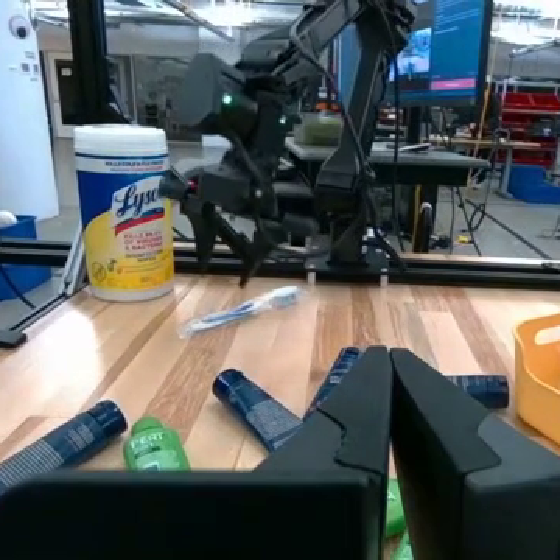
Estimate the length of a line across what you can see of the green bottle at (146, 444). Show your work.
Actual size ≈ 3.7 cm
Endpoints: (126, 444), (181, 444)
Apparent size = 181 - 126 = 55 px
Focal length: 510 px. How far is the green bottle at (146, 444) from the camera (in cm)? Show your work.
Distance = focal length × actual size / apparent size = 510 × 3.7 / 55 = 34.3 cm
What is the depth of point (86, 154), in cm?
57.9
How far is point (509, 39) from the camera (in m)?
5.266
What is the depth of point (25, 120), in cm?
339.7
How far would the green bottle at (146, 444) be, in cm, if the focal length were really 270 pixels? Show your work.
Distance = focal length × actual size / apparent size = 270 × 3.7 / 55 = 18.2 cm
